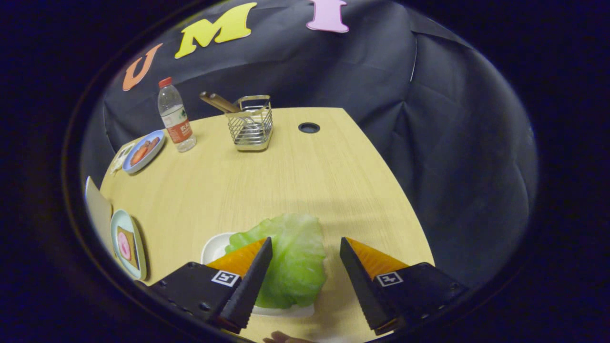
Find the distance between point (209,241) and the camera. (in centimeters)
14.8
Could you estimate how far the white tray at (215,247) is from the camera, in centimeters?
14.8
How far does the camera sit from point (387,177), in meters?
0.281
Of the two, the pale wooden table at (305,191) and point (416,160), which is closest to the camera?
pale wooden table at (305,191)
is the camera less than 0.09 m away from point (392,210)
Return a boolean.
False
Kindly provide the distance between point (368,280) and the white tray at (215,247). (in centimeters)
18.1
